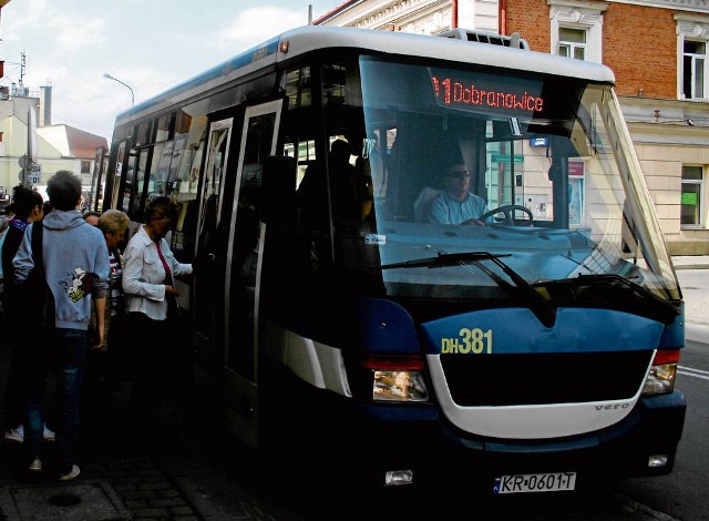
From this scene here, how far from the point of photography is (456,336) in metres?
4.66

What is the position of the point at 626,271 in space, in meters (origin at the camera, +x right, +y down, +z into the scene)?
(1.53, 0.06, 5.25)

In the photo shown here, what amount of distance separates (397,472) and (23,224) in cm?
419

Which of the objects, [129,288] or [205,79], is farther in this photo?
[205,79]

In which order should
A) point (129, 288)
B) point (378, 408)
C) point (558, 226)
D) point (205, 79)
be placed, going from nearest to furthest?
point (378, 408), point (558, 226), point (129, 288), point (205, 79)

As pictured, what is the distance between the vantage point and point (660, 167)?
2975cm

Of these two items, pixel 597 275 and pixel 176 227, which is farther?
pixel 176 227

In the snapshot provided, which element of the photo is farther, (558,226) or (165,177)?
(165,177)

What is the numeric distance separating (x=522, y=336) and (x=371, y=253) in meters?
0.88

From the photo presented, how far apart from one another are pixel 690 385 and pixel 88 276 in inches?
268

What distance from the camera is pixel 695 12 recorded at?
3025cm

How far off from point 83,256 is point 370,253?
74.3 inches

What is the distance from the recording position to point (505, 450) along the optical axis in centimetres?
473

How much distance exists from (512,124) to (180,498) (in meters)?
2.98

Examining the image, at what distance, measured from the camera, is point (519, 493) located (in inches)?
189

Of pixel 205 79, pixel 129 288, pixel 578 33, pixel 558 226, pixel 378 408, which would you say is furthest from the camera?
pixel 578 33

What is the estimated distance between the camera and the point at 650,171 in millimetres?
29578

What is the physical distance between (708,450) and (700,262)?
76.2 feet

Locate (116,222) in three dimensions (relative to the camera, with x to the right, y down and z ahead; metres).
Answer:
(-1.75, -0.28, 6.86)

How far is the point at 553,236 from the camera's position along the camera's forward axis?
17.5ft

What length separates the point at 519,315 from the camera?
4.79 m

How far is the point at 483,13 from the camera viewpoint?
2681 cm

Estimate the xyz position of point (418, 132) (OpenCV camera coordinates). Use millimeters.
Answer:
(356, -714, 5203)
